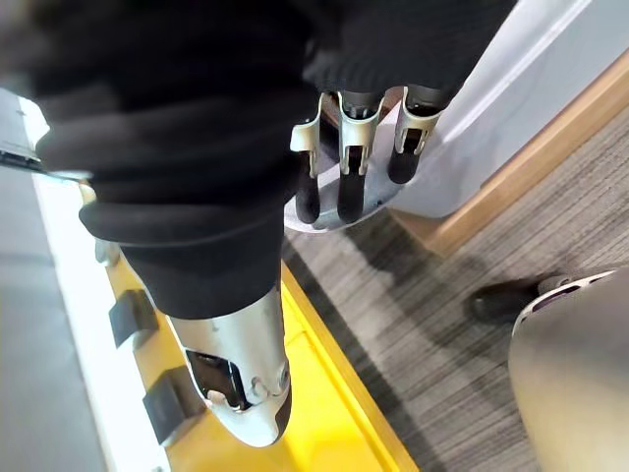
For this image, determine the depth of the carpet at column 443, row 294. I need it in centimetres. No need to be exact. Just the number. 56
depth of the surface at column 317, row 371
I need it in centimetres. No need to be exact. Just the number. 45
So how far away from us is the surface at column 589, row 335 in this picture (centimetres)? No need to be exact. Just the number. 14
Is the camera more than 30 centimetres away from the surface at column 437, row 379? Return a boolean. true
So how far away from us is the surface at column 501, row 293 in this picture (centimetres)? No need to be exact. Just the number. 50
